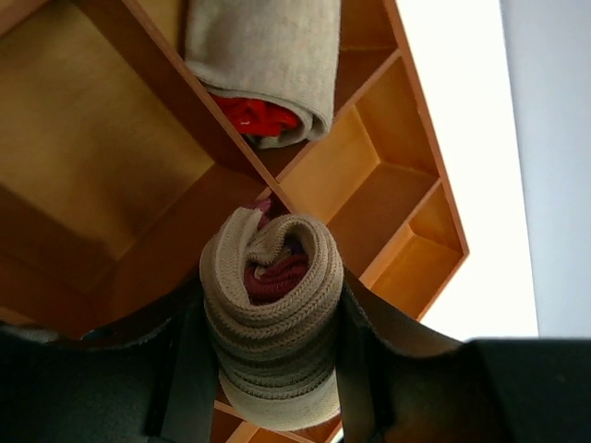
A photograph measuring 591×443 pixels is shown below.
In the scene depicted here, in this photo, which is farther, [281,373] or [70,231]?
[70,231]

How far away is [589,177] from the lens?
13.42 inches

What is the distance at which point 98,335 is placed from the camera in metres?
0.07

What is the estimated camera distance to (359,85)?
15.6 cm

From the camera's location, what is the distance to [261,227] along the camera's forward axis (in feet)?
0.43

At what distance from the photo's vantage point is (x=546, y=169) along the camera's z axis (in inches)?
14.56

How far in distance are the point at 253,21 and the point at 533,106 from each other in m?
0.31

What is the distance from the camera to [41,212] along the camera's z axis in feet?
0.44

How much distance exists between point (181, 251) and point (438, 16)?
0.22 m

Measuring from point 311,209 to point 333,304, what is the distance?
116mm

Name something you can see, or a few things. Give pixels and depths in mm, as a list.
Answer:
- rolled tan sock (270, 318): 100 mm
- orange wooden tray (388, 176): 232 mm

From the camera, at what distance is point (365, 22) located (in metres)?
0.16

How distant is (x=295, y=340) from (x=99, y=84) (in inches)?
4.50

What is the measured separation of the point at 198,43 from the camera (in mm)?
131

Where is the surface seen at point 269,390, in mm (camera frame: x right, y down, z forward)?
(-8, 52, 112)

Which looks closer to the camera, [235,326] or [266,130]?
[235,326]

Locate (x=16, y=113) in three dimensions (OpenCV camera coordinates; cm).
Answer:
(-9.3, -3.7, 11.9)

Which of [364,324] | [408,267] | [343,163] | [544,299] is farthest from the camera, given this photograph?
[544,299]
